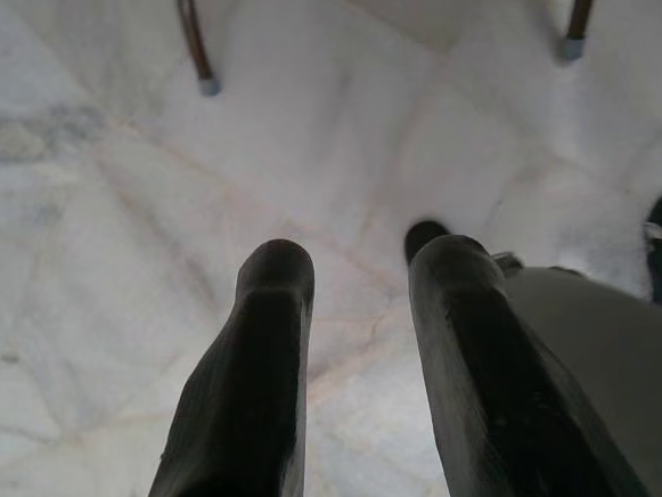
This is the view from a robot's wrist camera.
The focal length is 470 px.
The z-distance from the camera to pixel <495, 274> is 83 millimeters.
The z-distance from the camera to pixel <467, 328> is 67 millimeters.
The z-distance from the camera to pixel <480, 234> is 511 millimeters.
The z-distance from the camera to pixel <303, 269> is 93 millimeters.
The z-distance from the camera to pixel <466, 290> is 75 millimeters.
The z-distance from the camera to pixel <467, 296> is 73 millimeters.
